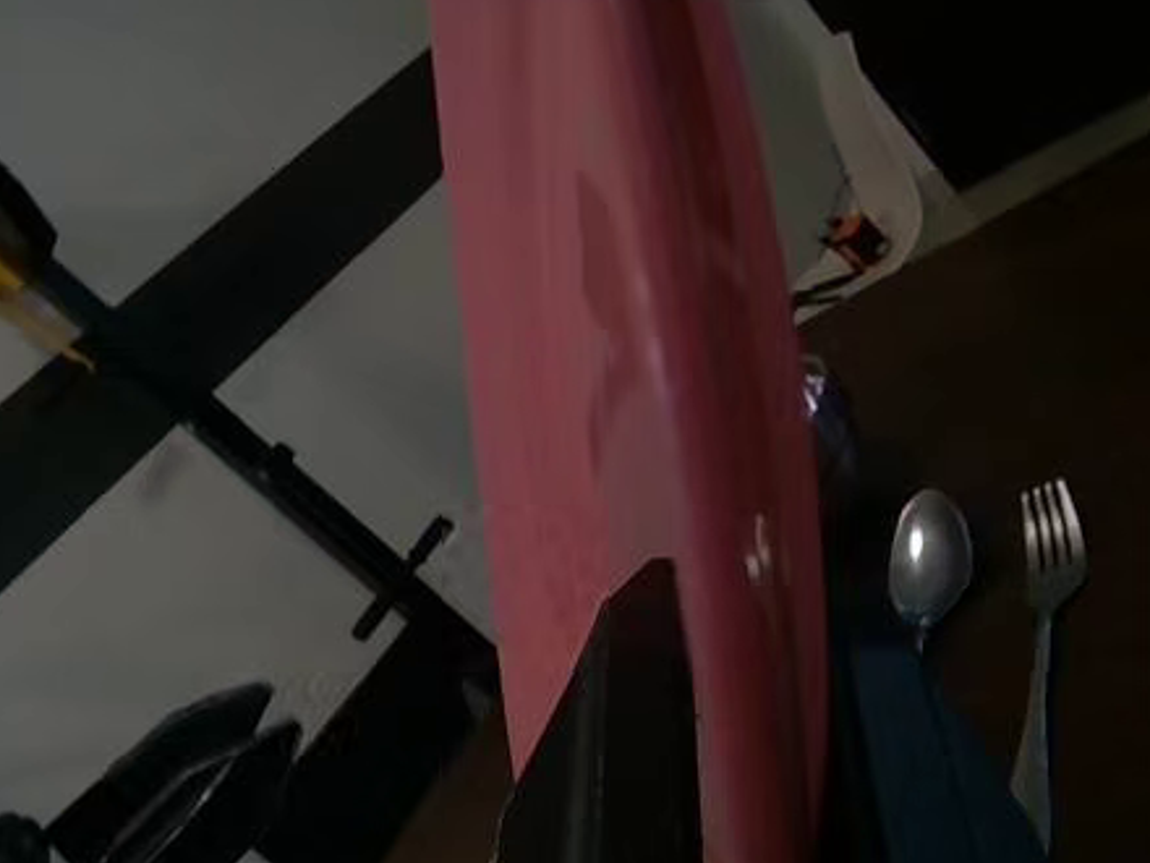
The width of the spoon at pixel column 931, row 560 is 3.1 cm.
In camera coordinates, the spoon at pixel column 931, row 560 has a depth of 41.3 cm.
